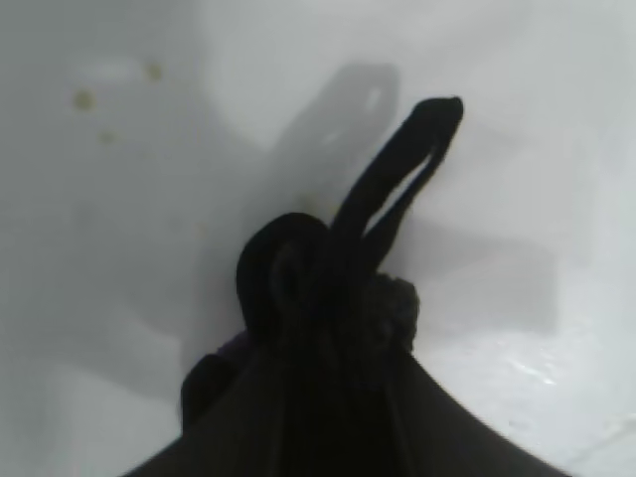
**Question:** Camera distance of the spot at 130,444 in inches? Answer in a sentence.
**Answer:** From the lens, the spot at 130,444 is about 4.9 in away.

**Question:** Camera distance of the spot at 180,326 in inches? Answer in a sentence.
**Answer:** From the lens, the spot at 180,326 is about 4.8 in away.

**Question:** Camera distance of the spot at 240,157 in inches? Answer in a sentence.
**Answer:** From the lens, the spot at 240,157 is about 4.5 in away.

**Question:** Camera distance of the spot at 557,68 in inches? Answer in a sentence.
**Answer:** From the lens, the spot at 557,68 is about 4.6 in away.

